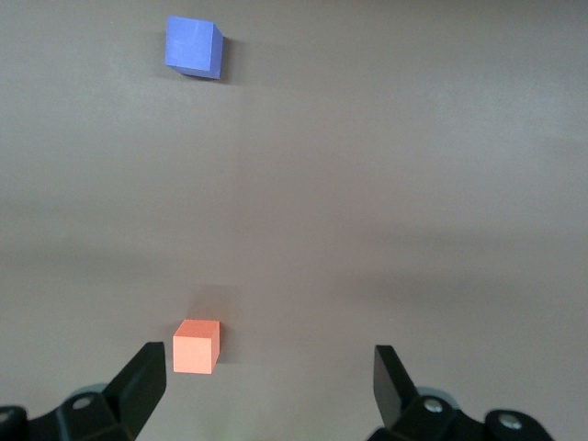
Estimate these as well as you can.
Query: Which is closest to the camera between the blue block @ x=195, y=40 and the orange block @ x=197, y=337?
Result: blue block
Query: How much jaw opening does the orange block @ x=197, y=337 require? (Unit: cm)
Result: 7
